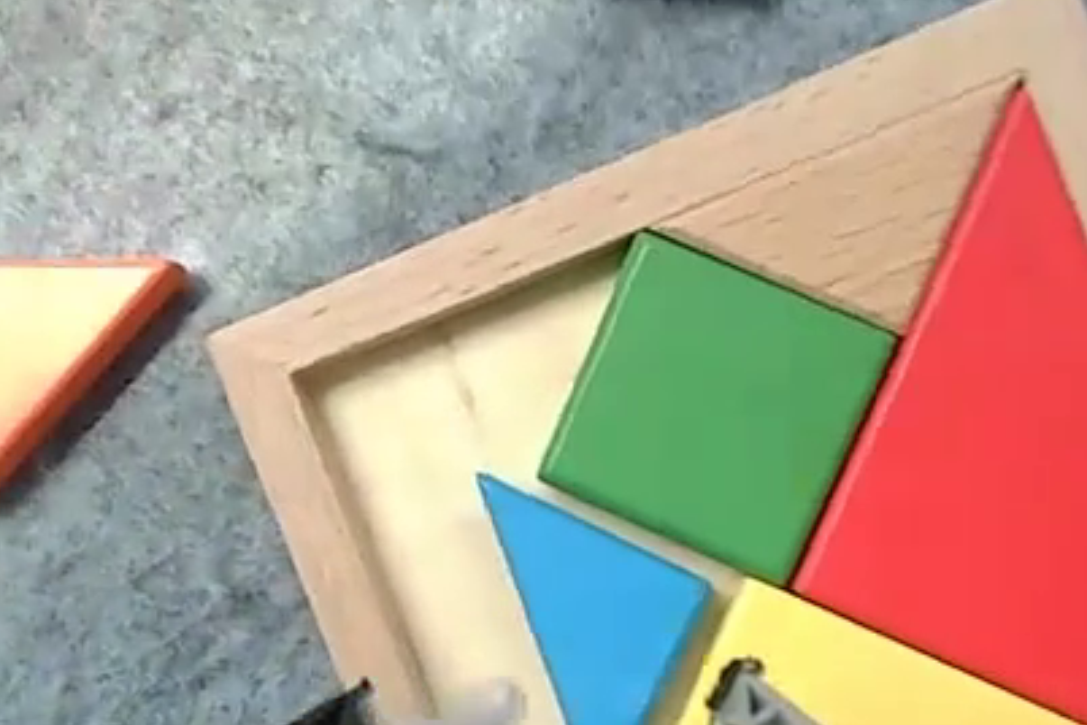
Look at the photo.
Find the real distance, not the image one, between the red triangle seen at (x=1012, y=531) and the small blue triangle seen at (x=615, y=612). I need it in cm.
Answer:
about 5.0 cm
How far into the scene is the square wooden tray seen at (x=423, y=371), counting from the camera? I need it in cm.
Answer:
about 17.1 cm
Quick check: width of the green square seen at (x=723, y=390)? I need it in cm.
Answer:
about 3.5 cm
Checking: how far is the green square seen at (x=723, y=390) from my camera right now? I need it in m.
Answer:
about 0.157 m
